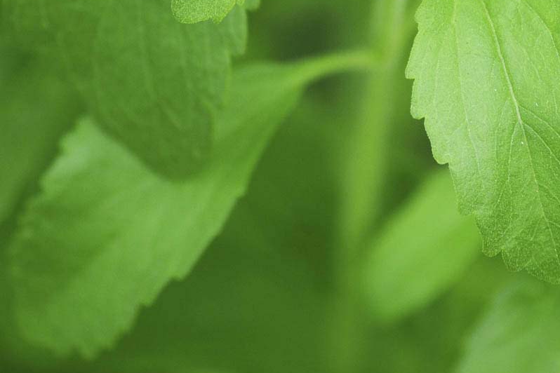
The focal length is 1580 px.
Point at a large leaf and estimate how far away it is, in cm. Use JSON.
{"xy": [133, 219], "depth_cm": 16.9}
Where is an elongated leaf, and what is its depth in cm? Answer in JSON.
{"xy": [518, 111], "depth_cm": 13.6}
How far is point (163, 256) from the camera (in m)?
0.165
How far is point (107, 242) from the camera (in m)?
0.170
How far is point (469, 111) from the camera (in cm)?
13.5
